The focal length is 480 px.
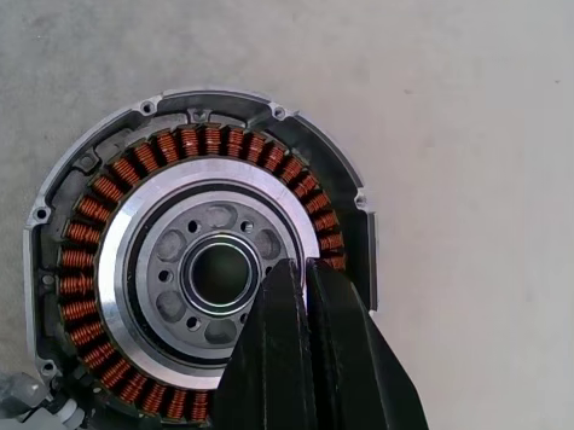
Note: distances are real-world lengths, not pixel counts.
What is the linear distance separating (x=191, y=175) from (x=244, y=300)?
0.111ft

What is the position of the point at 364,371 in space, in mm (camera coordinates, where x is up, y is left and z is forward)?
(-22, -11, 67)

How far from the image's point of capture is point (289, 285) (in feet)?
0.27

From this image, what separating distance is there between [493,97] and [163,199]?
14.9cm

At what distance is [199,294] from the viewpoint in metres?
0.12

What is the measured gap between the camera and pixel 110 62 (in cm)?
13.0

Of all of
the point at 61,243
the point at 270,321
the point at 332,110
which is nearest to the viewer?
the point at 270,321

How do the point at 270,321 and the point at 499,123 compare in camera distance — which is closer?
the point at 270,321

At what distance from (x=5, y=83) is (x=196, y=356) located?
0.09 meters

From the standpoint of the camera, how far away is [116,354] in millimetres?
108

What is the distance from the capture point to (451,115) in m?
0.19

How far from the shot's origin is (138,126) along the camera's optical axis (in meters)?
0.11

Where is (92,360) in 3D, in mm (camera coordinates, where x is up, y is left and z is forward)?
(-34, 45, 106)

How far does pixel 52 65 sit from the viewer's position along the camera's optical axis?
0.12 metres

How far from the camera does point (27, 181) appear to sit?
120mm

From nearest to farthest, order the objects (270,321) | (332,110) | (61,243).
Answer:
1. (270,321)
2. (61,243)
3. (332,110)

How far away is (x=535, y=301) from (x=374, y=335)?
0.521ft

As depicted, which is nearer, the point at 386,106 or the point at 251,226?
the point at 251,226

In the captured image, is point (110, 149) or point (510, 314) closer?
point (110, 149)

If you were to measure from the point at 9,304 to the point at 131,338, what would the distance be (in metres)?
0.04

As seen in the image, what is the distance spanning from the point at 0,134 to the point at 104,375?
6.7 cm

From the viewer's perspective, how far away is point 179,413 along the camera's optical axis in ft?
0.37

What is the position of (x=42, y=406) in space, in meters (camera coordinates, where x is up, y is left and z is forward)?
(-0.043, 0.055, 0.103)
